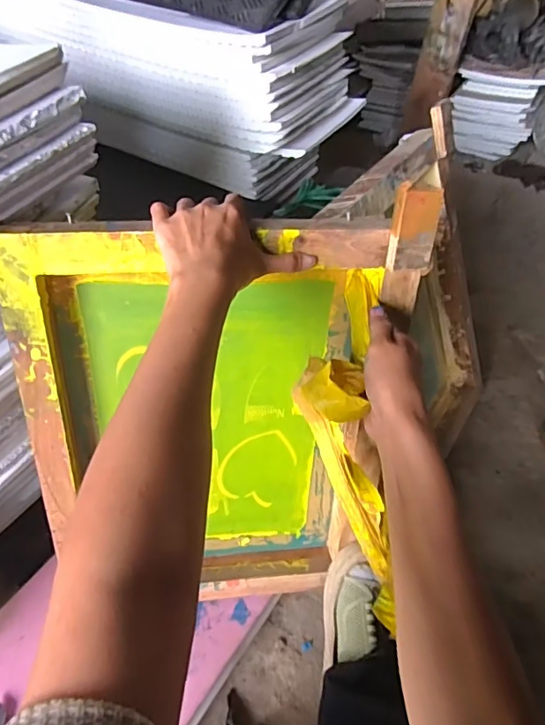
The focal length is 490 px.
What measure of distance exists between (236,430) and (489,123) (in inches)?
53.43

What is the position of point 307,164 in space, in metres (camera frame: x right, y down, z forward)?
(0.058, -0.355, 0.889)

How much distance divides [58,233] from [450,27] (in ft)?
4.262

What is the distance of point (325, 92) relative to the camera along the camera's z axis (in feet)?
2.458

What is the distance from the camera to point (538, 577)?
747 millimetres

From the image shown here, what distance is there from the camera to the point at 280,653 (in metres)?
0.644

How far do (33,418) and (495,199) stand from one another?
1.272 m

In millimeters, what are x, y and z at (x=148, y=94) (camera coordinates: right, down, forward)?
(-202, -432, 773)

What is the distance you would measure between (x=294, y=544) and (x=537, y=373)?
0.611 m

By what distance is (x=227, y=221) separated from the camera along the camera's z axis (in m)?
0.384

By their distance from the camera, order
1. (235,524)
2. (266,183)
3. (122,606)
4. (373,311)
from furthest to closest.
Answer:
(266,183) > (235,524) > (373,311) > (122,606)

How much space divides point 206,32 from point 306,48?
0.136 meters

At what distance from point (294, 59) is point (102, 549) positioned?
0.674 meters

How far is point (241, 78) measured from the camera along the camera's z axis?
660 millimetres

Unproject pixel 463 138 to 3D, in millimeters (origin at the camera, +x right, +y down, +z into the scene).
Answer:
(555, -663, 1519)

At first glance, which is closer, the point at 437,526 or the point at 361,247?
the point at 437,526

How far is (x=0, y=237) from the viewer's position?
374mm

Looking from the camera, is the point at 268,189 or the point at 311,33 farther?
the point at 268,189

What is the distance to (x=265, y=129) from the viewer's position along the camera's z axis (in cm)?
69.0

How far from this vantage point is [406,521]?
344mm

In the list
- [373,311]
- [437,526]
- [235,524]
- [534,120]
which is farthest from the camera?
[534,120]

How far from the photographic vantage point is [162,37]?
0.682 metres

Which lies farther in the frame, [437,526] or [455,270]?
[455,270]
